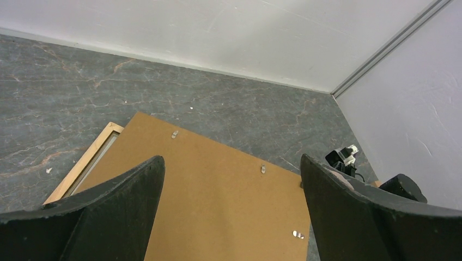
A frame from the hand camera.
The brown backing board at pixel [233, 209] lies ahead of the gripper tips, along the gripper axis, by eight centimetres.
